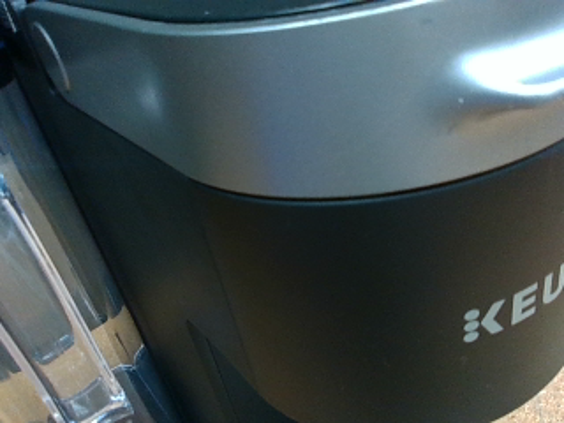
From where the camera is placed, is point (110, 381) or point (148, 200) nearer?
point (148, 200)

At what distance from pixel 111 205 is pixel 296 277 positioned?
99mm

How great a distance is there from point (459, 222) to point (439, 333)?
32 mm

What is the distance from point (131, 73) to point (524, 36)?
0.08 meters

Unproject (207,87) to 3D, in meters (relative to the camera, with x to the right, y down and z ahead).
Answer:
(-0.015, -0.023, 0.100)

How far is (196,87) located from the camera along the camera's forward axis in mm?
101

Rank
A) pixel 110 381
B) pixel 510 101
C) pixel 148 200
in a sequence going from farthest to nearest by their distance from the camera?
pixel 110 381, pixel 148 200, pixel 510 101

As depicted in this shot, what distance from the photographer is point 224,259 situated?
0.441 feet

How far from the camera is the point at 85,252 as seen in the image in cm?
24.8

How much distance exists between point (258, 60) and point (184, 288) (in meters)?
0.10

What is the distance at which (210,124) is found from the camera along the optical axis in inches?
4.14

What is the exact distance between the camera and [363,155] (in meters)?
0.10

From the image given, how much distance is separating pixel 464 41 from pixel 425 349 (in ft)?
0.24

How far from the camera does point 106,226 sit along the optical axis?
218 millimetres

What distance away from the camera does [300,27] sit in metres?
0.09

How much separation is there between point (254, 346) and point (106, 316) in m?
0.14

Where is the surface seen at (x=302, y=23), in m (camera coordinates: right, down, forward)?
(0.002, -0.030, 0.087)

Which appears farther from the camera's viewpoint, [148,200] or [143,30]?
[148,200]

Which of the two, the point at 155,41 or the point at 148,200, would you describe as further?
the point at 148,200

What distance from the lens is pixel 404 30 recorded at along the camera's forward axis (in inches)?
3.39

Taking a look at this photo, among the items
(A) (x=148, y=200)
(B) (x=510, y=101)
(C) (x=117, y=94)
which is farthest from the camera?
(A) (x=148, y=200)

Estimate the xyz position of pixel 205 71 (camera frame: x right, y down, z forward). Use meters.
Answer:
(-0.015, -0.025, 0.098)

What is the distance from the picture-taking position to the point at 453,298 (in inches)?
4.76
